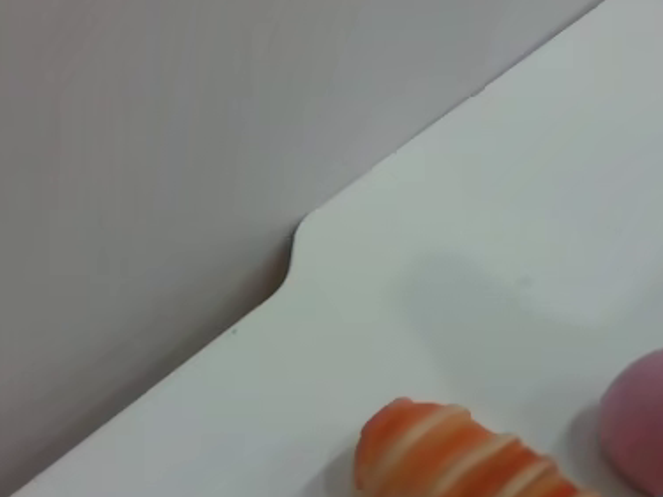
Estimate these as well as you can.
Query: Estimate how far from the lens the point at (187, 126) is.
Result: 15.4 inches
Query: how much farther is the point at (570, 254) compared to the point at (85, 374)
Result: 4.0 inches
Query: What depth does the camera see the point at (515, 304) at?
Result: 19.0 inches
